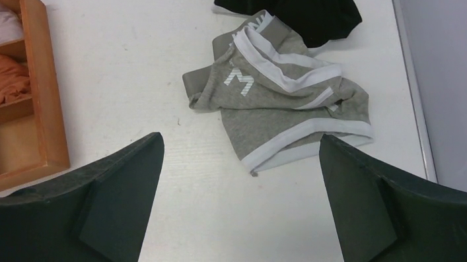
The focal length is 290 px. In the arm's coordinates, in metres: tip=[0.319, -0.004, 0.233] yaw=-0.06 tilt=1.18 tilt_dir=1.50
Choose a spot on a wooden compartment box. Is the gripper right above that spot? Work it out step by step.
Wooden compartment box: at (18, 146)
Going straight down, the gripper lands at: (240, 171)
Gap right in the picture ≈ -0.293 m
Gap up in the picture ≈ 0.032 m
Picture right, in the arm's axes = (cos(yaw), sin(yaw)) = (cos(-0.06), sin(-0.06)) = (0.998, -0.060)
Picture up, in the arm's axes = (-sin(yaw), cos(yaw)) = (0.060, 0.998)
Move = gap right × picture right + gap up × picture up = -0.293 × (0.998, -0.060) + 0.032 × (0.060, 0.998) = (-0.290, 0.050) m
Target = tip + move = (0.319, -0.004) + (-0.290, 0.050) = (0.029, 0.046) m
Distance to move = √((-0.290)² + 0.050²) = 0.294 m
Lined up (within 0.02 m)? 0.294 ≥ 0.02, so no
